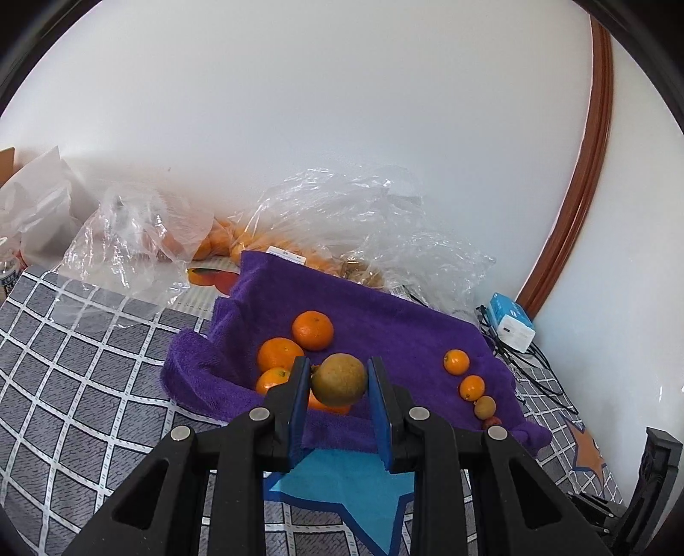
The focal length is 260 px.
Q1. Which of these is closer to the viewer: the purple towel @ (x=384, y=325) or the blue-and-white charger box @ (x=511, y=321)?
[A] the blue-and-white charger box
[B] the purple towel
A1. [B]

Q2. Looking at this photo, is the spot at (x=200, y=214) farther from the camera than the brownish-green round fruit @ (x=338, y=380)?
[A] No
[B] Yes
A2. [B]

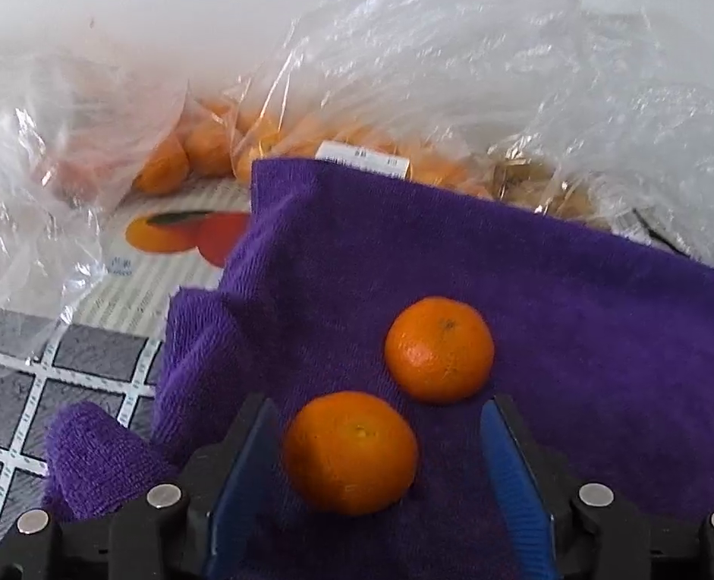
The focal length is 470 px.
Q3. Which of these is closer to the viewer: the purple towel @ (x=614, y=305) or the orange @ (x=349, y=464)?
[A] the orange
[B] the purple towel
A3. [A]

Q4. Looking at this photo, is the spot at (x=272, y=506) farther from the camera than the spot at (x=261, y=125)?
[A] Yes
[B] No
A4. [B]

